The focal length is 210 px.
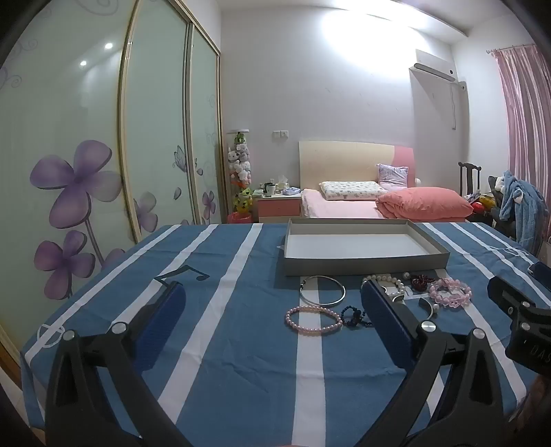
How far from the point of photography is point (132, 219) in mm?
828

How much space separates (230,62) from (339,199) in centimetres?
205.3

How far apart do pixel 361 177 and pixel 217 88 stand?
197.4cm

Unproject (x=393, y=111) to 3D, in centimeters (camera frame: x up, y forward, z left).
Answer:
(140.2, 204.4, -147.1)

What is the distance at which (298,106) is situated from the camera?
2.127 meters

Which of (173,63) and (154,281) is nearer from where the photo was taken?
(154,281)

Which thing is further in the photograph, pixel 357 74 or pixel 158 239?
pixel 357 74

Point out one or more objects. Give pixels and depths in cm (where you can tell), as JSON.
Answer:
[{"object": "pink pearl bracelet", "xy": [312, 320]}, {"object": "shallow grey box tray", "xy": [365, 266], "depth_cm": 32.4}, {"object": "dark blue bead bracelet", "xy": [355, 316]}, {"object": "thin silver ring bangle", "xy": [322, 290]}, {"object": "chunky pink bead bracelet", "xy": [449, 292]}]

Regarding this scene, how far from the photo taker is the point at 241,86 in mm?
2062

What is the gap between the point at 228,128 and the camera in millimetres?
2238

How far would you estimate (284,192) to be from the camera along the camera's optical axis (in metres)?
2.216

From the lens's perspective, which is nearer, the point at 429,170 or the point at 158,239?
the point at 158,239

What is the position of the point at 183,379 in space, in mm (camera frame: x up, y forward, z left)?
(-161, 160, 95)

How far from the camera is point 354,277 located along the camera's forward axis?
0.328m

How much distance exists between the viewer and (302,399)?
14.5 cm

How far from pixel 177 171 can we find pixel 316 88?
1803 millimetres

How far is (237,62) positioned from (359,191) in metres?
2.049

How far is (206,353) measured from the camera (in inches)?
7.80
